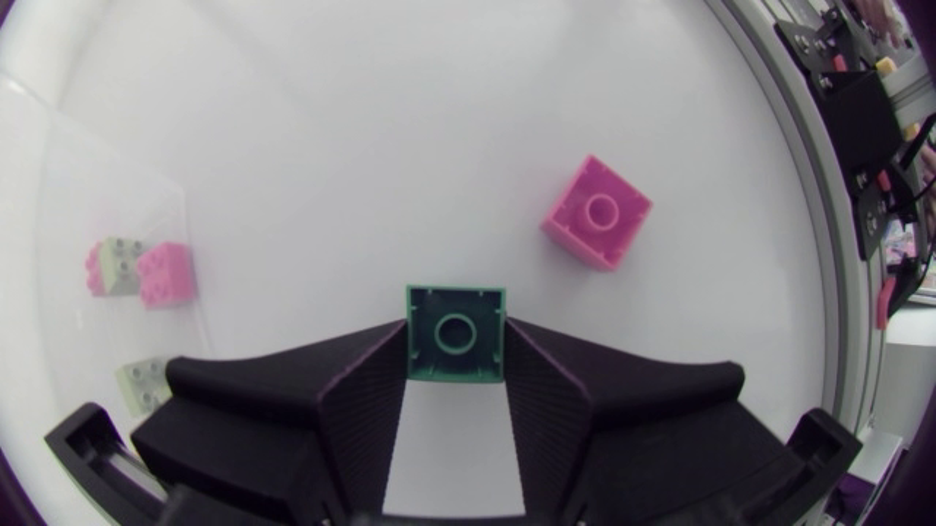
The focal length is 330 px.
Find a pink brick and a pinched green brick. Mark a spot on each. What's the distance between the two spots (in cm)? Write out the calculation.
Pink brick: at (593, 221), depth ~ 11.9 cm
Pinched green brick: at (457, 316), depth ~ 10.0 cm
Gap across the image ~ 6.0 cm
Depth gap = 11.9 - 10.0 = 1.9 cm
Straight-line distance = sqrt(gap across the image**2 + depth gap**2) = sqrt(6.0**2 + 1.9**2) = 6.3 cm
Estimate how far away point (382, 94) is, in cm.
14.5
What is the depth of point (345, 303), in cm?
13.5
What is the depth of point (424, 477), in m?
0.123
